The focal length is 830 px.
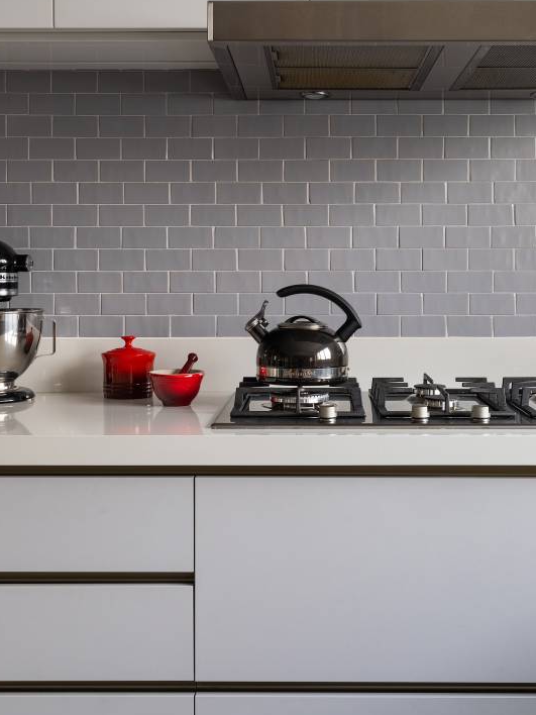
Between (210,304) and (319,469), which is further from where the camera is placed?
(210,304)

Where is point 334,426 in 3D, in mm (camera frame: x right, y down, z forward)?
(126, 130, 1566)

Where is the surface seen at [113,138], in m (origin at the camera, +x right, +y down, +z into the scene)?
(-0.40, -0.57, 2.16)

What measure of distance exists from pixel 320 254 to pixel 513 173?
1.81 ft

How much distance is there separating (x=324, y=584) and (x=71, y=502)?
0.49 meters

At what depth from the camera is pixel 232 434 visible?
1.54m

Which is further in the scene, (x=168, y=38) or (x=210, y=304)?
(x=210, y=304)

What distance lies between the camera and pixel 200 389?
7.06 feet

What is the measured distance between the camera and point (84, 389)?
2.19 meters

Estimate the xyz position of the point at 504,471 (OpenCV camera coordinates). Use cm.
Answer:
(43, 21, 151)

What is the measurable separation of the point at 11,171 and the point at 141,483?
1056 mm

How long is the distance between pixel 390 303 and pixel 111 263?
74 cm

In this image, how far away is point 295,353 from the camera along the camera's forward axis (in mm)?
1775

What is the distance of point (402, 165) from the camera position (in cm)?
213

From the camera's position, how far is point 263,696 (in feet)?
5.12

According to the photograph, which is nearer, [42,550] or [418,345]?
[42,550]

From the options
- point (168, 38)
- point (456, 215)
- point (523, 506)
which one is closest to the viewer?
point (523, 506)

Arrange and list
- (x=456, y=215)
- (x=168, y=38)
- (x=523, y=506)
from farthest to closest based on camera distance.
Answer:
(x=456, y=215), (x=168, y=38), (x=523, y=506)

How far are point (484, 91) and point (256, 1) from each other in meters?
0.73

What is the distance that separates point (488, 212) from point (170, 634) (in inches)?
51.0

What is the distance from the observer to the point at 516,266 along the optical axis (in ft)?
7.00

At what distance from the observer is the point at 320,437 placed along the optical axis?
59.8 inches

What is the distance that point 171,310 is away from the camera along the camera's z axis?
7.16 feet
